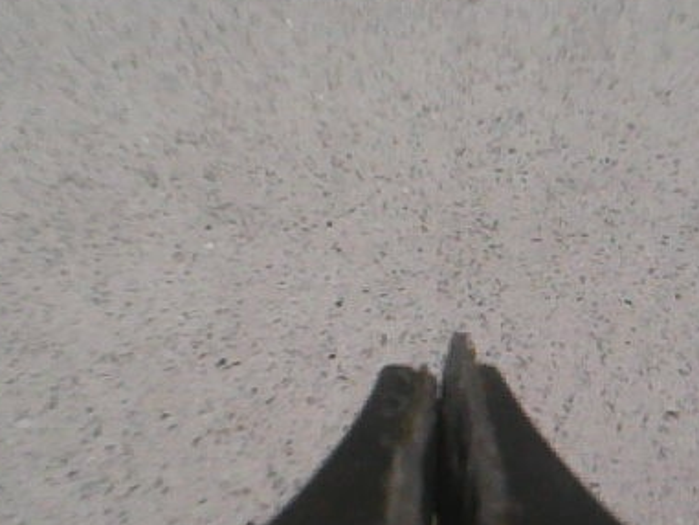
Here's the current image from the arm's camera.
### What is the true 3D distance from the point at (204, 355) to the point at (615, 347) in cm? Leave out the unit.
12.6

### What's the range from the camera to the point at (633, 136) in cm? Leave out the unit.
32.8

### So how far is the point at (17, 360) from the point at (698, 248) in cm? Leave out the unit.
21.9

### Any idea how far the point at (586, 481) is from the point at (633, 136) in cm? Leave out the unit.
14.0

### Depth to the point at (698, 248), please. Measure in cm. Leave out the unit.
29.6

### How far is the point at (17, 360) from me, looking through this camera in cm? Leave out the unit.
28.3

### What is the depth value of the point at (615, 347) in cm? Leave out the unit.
27.5

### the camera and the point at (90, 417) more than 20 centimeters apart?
Yes.

